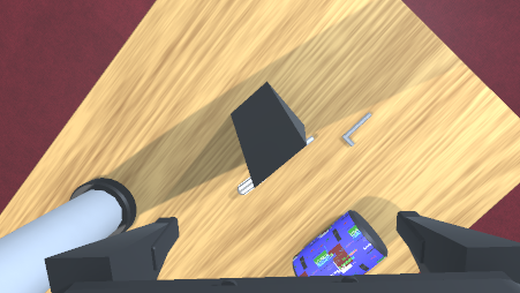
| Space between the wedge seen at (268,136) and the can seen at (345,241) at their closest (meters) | 0.12 m |
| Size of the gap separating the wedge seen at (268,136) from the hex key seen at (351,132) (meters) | 0.05 m |
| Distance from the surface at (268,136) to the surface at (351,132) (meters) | 0.13 m |
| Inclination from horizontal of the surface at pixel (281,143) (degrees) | 60° |
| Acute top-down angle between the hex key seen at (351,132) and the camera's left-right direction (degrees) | 45° |
